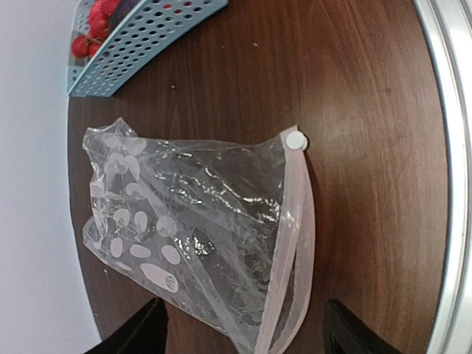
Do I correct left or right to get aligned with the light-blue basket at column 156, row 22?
Left!
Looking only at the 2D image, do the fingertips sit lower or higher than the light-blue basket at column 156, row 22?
Lower
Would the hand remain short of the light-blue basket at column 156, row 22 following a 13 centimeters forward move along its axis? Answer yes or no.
yes
